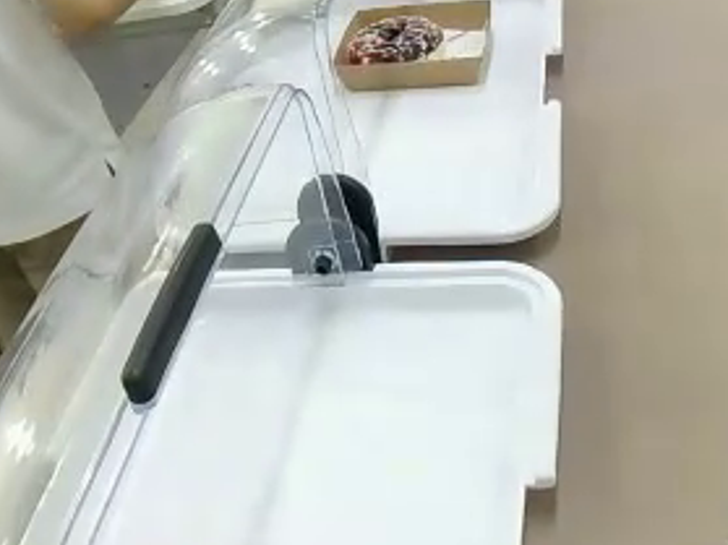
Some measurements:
In terms of distance from the camera, does the spot at (711, 486) exceed the spot at (671, 267)? Answer yes or no.

No

In this picture, how far from the camera is the spot at (296, 324) in inches? Digits only.

24.6

How far do you reckon the spot at (296, 324) is from the spot at (705, 241) in inches? Digits only.

11.5

From where this photo was taken, how far away is the spot at (705, 241) in inches? Digits only.

25.2

